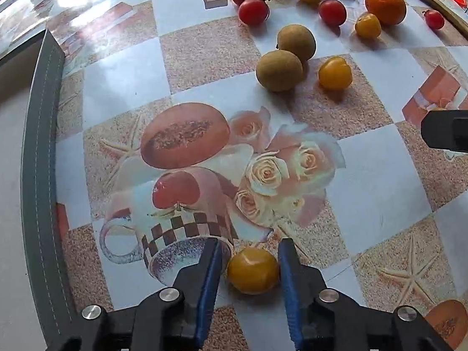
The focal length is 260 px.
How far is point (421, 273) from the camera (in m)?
0.123
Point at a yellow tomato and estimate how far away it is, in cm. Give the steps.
Pixel: (253, 270)
Edge pixels: (253, 247), (253, 294)
Apparent span = 294 - 247 = 47 px
Physical span ≈ 2.2 cm
Distance from the camera = focal length * physical span / apparent span = 260 * 2.2 / 47 = 12.2 cm
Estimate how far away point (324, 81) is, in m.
0.150
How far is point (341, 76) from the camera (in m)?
0.144
